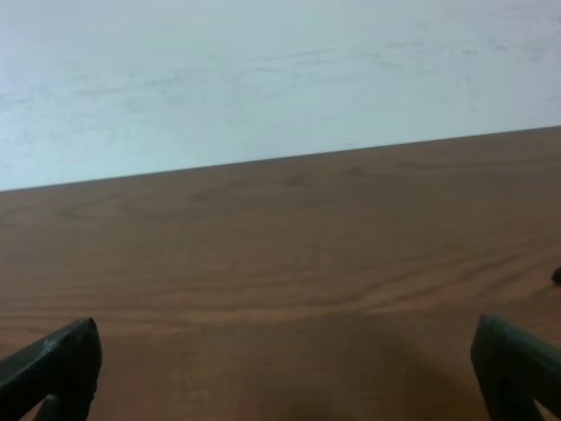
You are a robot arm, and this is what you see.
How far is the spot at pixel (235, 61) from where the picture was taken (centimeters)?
Approximately 53.8 cm.
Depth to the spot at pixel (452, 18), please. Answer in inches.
The camera is 20.1 in from the spot at pixel (452, 18).
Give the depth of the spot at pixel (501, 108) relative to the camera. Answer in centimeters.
57.2 cm or so.
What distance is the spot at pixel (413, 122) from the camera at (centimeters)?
The depth is 58.4 cm.
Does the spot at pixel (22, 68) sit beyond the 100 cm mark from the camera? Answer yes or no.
no
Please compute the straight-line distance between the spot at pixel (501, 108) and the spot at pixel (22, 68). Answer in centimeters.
The distance is about 71.1 cm.
